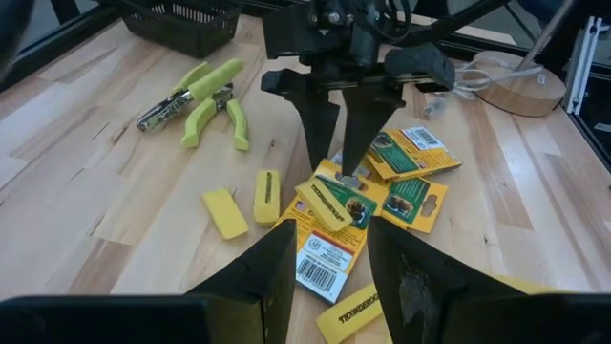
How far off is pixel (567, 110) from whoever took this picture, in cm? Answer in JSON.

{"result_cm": 48.0}

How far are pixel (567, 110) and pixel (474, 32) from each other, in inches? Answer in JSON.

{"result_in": 10.3}

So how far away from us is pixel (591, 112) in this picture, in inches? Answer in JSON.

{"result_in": 22.3}

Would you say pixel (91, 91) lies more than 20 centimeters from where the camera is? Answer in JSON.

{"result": true}

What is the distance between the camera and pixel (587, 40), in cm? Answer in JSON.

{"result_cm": 48.0}

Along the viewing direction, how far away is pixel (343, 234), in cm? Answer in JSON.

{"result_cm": 26.0}

